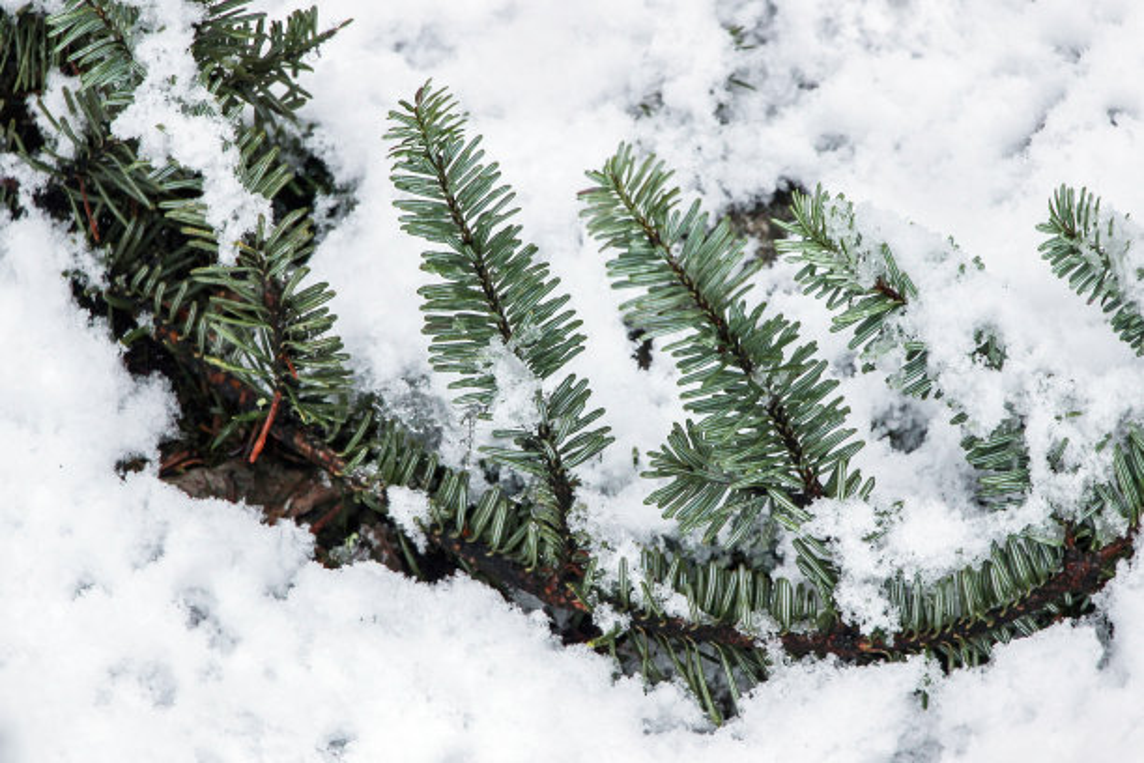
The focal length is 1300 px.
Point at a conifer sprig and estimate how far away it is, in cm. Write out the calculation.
Pixel: (492, 307)
Endpoints: (417, 90), (567, 554)
Apparent span = √((567 − 417)² + (554 − 90)²) = 488 px
True span ≈ 16.0 cm
Depth = focal length × true span ÷ apparent span = 1300 × 16.0 ÷ 488 = 42.6 cm
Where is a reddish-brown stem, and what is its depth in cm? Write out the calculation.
Pixel: (266, 427)
Endpoints: (251, 462), (281, 391)
Apparent span = √((281 − 251)² + (462 − 391)²) = 77 px
True span ≈ 2.7 cm
Depth = focal length × true span ÷ apparent span = 1300 × 2.7 ÷ 77 = 45.6 cm
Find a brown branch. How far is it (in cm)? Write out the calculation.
Pixel: (559, 578)
Endpoints: (156, 331), (1060, 616)
Apparent span = √((1060 − 156)² + (616 − 331)²) = 948 px
True span ≈ 32.6 cm
Depth = focal length × true span ÷ apparent span = 1300 × 32.6 ÷ 948 = 44.7 cm
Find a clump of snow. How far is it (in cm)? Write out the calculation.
Pixel: (513, 389)
Endpoints: (498, 339), (526, 431)
Apparent span = √((526 − 498)² + (431 − 339)²) = 96 px
True span ≈ 3.2 cm
Depth = focal length × true span ÷ apparent span = 1300 × 3.2 ÷ 96 = 43.3 cm
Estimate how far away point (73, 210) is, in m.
0.470
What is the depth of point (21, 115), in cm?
48.4
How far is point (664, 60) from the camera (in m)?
0.542
